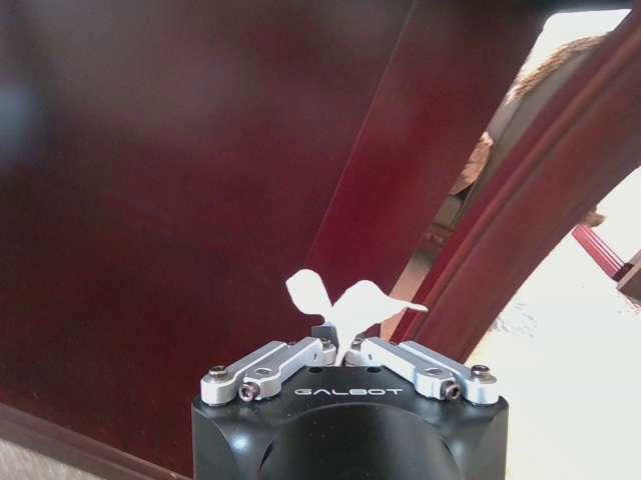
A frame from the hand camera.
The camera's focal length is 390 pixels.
depth of the spot at pixel <204, 170> (cm) = 73
3D dist the spot at pixel <613, 102> to the spot at pixel <242, 312> (cm) = 61
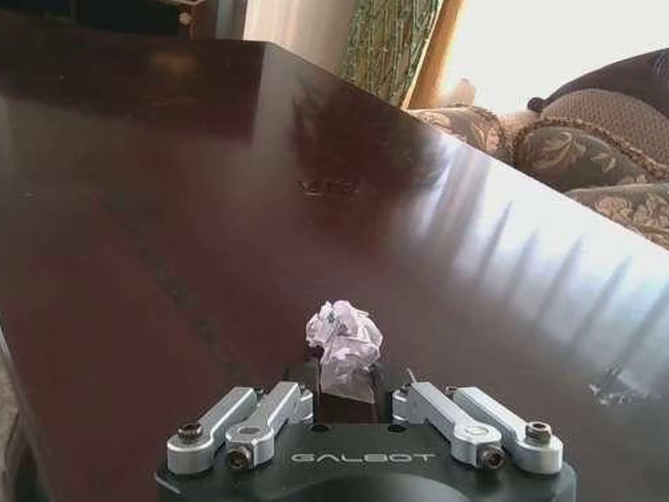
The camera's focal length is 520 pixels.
depth of the spot at pixel <482, 176> (cm) = 47
3D dist the spot at pixel <652, 261> to the spot at pixel <484, 96> (cm) = 227
